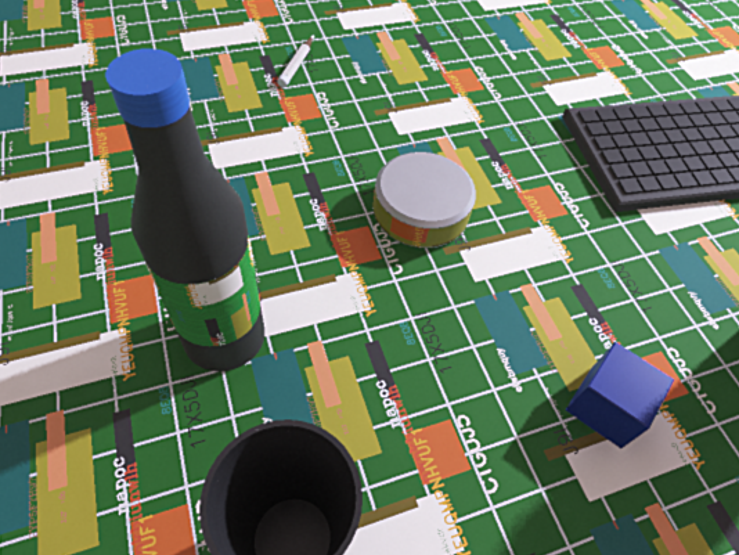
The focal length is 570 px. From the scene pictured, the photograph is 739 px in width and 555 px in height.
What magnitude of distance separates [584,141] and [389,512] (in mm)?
391

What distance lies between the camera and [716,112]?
58.4cm

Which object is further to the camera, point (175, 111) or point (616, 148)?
point (616, 148)

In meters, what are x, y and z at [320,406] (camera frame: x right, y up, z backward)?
(-0.034, -0.090, -0.401)

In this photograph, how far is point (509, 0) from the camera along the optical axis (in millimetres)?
707

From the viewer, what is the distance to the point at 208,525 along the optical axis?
25.6 centimetres

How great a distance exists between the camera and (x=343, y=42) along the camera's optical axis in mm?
636

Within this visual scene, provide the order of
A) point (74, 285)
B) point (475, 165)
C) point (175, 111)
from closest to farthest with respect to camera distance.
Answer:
point (175, 111), point (74, 285), point (475, 165)

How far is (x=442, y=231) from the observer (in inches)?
18.25

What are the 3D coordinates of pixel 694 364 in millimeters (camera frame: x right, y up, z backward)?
(250, -67, -439)

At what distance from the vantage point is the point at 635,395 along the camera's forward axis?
1.227 feet

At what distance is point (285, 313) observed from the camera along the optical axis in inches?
17.34

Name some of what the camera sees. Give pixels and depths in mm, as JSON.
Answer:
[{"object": "cup", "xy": [281, 504], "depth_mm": 361}, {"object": "block", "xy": [620, 396], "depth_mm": 373}, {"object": "bottle", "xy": [187, 216], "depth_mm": 282}, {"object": "can", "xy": [424, 199], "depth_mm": 467}]

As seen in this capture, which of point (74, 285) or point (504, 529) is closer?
point (504, 529)

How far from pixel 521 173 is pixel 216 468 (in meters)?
0.39

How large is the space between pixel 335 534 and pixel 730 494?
10.58 inches

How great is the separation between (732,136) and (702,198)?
0.311 ft

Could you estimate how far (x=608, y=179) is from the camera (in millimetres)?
525
